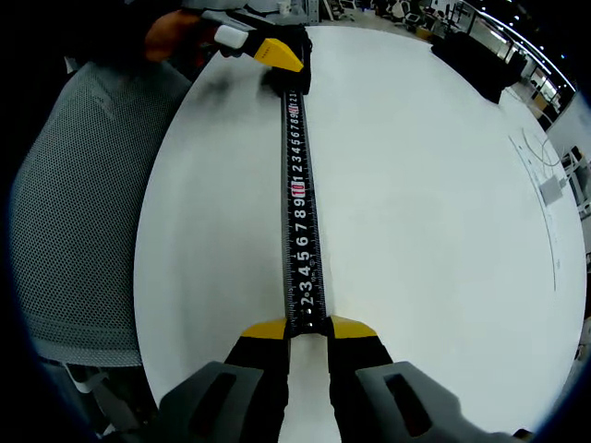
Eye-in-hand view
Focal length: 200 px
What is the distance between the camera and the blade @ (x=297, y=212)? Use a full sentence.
By my estimate, the blade @ (x=297, y=212) is 14 centimetres from the camera.

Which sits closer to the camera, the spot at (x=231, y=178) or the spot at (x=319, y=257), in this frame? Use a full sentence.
Depth-wise, of the spot at (x=231, y=178) and the spot at (x=319, y=257), the nearer is the spot at (x=319, y=257).

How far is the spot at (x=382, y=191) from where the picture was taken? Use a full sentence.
The distance between the lens and the spot at (x=382, y=191) is 15 centimetres.

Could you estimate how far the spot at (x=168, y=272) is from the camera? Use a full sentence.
Looking through the camera, the spot at (x=168, y=272) is about 14 centimetres away.

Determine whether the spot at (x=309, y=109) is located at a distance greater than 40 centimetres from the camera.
No

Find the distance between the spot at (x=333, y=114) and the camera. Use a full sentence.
The spot at (x=333, y=114) sits 18 centimetres from the camera.

